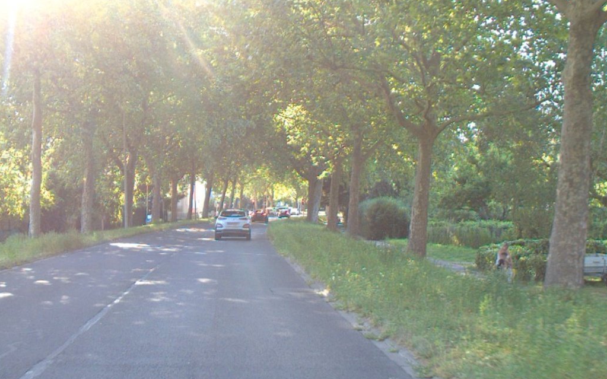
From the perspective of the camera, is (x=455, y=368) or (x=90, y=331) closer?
(x=455, y=368)

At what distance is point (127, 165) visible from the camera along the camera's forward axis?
66523 mm

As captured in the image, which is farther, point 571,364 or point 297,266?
point 297,266

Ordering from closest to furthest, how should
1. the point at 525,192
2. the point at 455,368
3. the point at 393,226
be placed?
1. the point at 455,368
2. the point at 525,192
3. the point at 393,226

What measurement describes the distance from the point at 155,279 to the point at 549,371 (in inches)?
586

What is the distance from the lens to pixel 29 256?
91.9 ft

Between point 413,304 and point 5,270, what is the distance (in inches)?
508

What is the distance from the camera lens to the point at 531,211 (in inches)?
1366

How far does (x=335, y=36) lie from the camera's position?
30.3 metres

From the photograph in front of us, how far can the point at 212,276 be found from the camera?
22.4 m

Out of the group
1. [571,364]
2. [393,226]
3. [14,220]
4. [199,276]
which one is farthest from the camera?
[393,226]

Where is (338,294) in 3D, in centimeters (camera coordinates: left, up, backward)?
(-62, -179, -1713)

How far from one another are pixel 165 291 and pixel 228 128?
60.2m

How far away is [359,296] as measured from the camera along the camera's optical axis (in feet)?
48.4

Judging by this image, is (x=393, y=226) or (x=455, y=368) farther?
(x=393, y=226)

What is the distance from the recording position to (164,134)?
72495mm

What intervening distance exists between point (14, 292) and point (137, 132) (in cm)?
5030

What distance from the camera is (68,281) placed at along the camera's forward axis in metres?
20.3

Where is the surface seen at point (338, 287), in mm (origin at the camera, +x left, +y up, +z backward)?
(-619, -1674, -17237)

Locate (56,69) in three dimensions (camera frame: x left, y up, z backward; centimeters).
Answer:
(836, 388, -3190)

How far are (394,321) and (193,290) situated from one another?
22.3 ft

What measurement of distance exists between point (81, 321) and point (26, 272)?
1020 centimetres

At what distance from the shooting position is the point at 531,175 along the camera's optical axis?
131 feet
